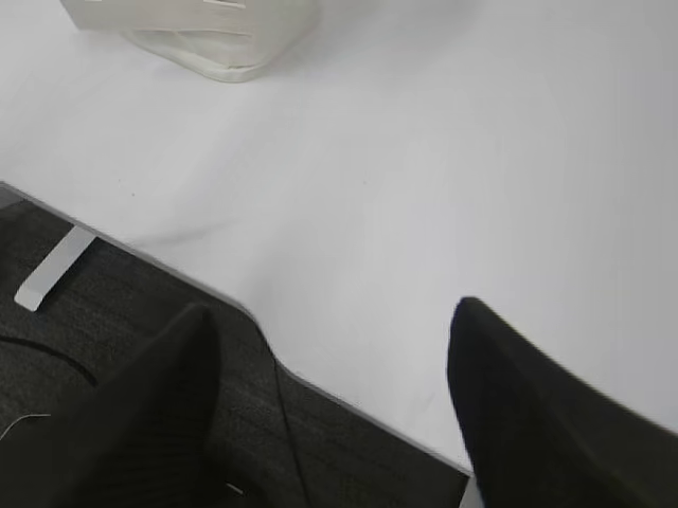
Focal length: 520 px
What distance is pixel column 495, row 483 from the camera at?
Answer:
3.7 in
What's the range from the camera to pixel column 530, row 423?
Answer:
3.1 in
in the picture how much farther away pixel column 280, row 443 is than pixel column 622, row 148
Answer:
21.9 in
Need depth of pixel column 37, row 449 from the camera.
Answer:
2.7 in
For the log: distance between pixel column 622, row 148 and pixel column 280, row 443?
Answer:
30.5 in
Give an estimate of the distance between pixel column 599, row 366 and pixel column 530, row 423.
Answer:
10.2 in
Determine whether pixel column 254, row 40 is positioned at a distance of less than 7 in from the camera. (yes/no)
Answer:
No
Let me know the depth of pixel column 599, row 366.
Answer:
11.9 in
